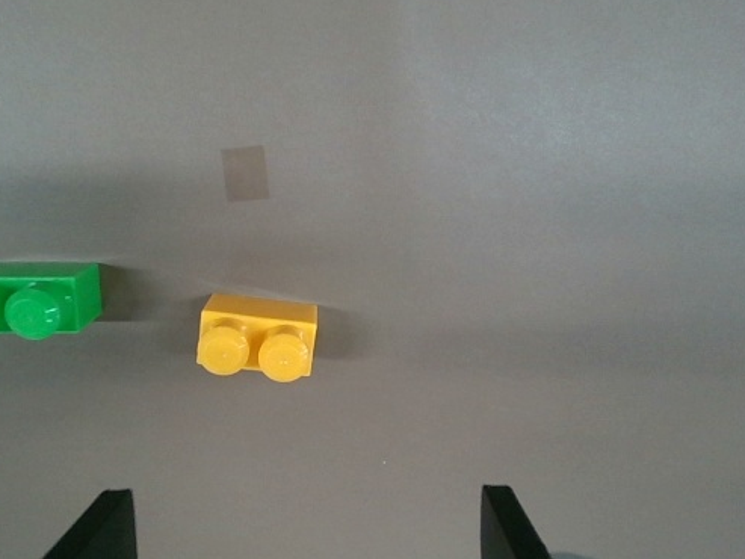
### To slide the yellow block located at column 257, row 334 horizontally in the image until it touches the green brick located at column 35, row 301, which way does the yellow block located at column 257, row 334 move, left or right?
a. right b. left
b. left

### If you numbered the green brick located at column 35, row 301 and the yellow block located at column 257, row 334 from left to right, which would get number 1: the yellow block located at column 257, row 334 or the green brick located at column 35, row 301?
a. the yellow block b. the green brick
b. the green brick

